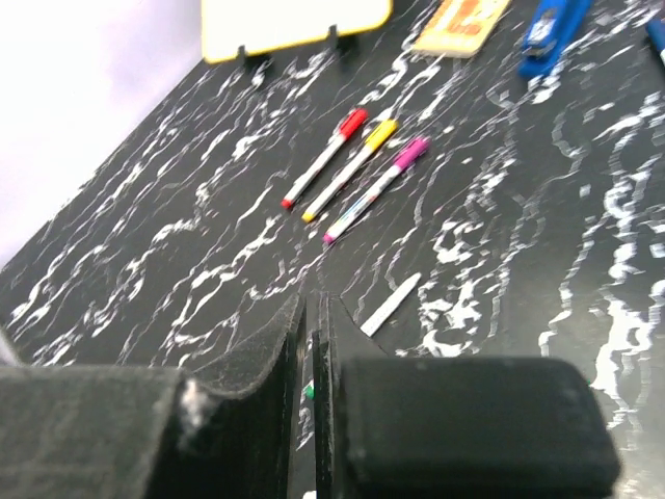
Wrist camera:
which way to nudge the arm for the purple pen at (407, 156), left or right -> For the purple pen at (407, 156), it's right.
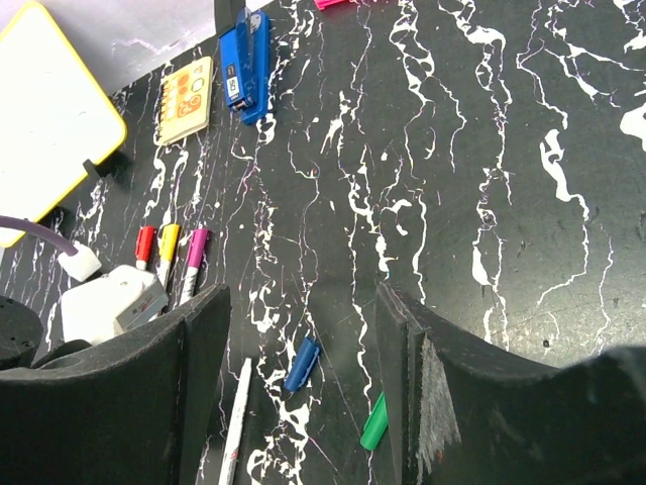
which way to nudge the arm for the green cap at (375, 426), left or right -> For the green cap at (375, 426), it's right.
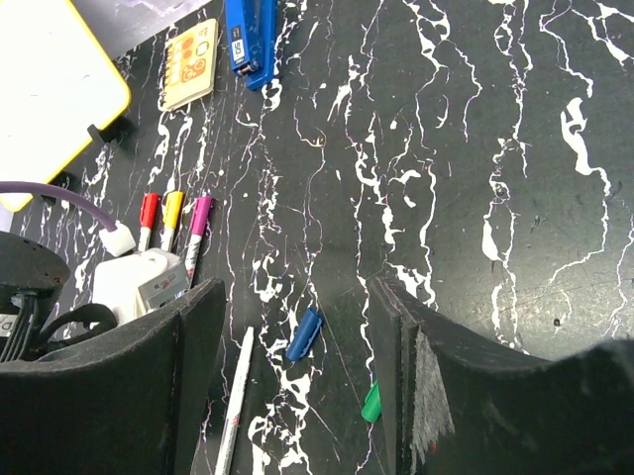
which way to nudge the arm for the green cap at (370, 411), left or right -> For the green cap at (370, 411), it's right.
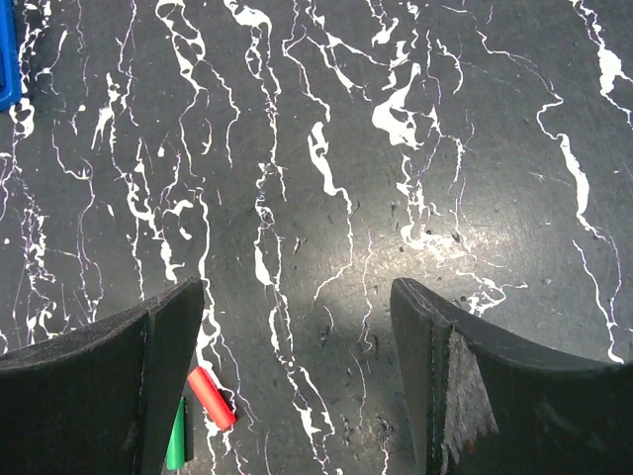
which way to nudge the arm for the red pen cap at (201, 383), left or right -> For the red pen cap at (201, 383), it's left.
